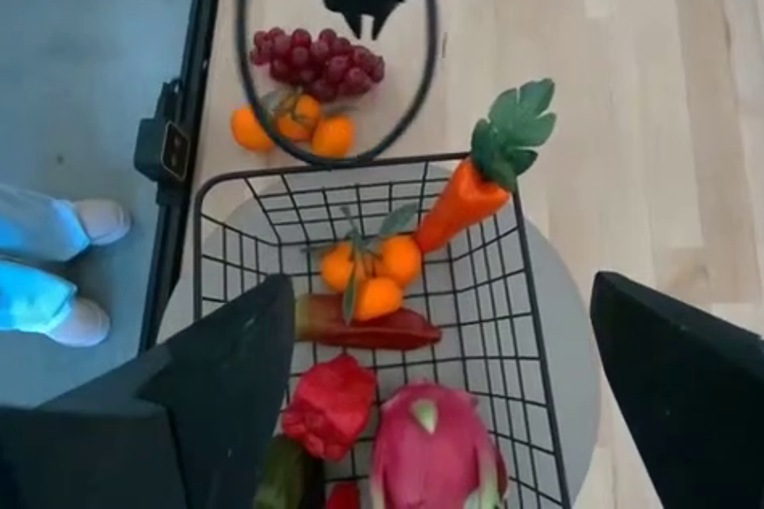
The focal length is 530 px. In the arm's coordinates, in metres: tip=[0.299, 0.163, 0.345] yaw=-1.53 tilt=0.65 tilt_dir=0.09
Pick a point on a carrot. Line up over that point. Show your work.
Carrot: at (467, 194)
Spot straight below the gripper: (407, 362)
Gap right in the image ≈ 0.038 m
Gap up in the image ≈ 0.104 m
Image right, in the arm's axes = (cos(yaw), sin(yaw)) = (cos(-1.53), sin(-1.53)) = (0.041, -0.999)
Image up, in the arm's axes = (-sin(yaw), cos(yaw)) = (0.999, 0.041)
Move = gap right × image right + gap up × image up = 0.038 × (0.041, -0.999) + 0.104 × (0.999, 0.041) = (0.105, -0.034) m
New position = tip + move = (0.299, 0.163) + (0.105, -0.034) = (0.404, 0.129) m
Distance to move = √(0.105² + (-0.034)²) = 0.110 m
Already lined up (within 0.02 m)? 0.110 ≥ 0.02, so no
